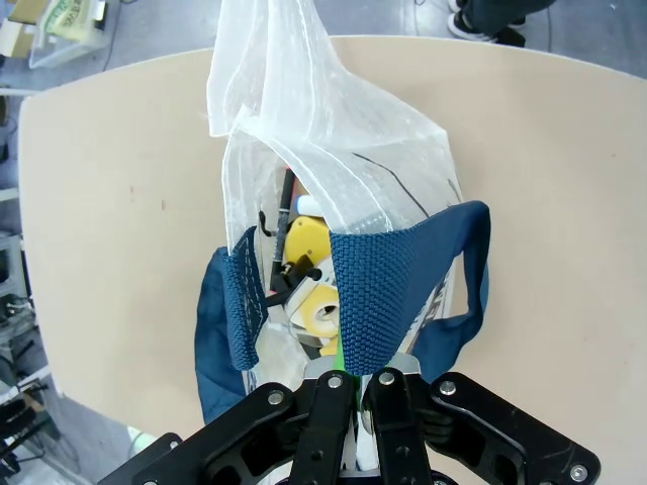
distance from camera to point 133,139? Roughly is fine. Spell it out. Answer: Forty-five centimetres.
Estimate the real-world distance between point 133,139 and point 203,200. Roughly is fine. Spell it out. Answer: Fifteen centimetres.
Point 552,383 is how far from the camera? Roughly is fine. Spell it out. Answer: Thirty-five centimetres.
